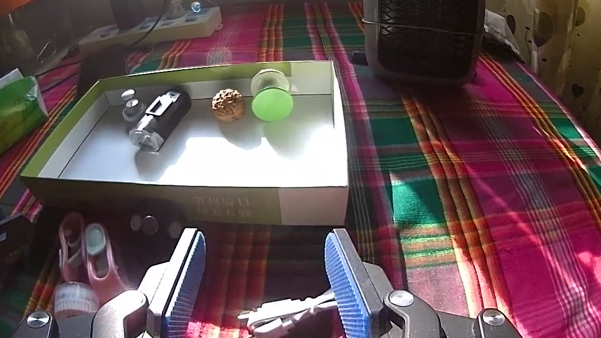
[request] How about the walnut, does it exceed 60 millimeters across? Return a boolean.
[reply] False
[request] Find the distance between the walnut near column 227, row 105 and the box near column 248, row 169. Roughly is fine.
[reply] It's about 61 millimeters.
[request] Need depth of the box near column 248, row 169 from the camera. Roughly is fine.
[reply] Maybe 226 millimeters.
